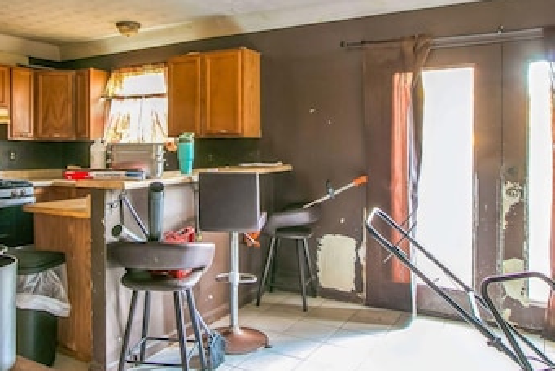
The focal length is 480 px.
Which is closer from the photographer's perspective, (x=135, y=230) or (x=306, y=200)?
(x=135, y=230)

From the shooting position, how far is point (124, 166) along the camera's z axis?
14.0 ft

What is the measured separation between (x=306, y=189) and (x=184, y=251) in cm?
208

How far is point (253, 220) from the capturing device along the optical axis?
313 cm

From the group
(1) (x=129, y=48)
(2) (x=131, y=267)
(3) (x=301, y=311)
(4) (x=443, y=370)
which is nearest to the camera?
(2) (x=131, y=267)

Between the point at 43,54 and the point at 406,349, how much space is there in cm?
511

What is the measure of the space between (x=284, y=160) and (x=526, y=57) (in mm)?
2092

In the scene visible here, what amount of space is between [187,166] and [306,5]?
6.22 feet

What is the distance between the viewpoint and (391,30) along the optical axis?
12.8 feet

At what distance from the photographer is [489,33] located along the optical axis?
11.7 feet

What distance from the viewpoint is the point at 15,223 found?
4.72 m

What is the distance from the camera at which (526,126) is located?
353cm

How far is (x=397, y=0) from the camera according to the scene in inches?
151

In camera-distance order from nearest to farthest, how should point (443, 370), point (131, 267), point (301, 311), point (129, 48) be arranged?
point (131, 267)
point (443, 370)
point (301, 311)
point (129, 48)

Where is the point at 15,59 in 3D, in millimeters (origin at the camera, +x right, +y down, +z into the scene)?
(-3099, -1491, 5317)

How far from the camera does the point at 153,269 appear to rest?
2.46m

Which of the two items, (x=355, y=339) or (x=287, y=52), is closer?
(x=355, y=339)

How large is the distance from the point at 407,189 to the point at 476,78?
0.98m

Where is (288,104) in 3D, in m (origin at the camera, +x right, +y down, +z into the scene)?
(0.09, -0.76, 4.40)

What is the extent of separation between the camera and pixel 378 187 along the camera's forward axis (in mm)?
3994

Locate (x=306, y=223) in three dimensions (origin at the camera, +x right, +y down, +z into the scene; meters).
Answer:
(0.22, 0.29, 3.99)

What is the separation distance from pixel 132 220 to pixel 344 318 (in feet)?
6.21

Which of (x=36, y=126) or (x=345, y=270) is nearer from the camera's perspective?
(x=345, y=270)
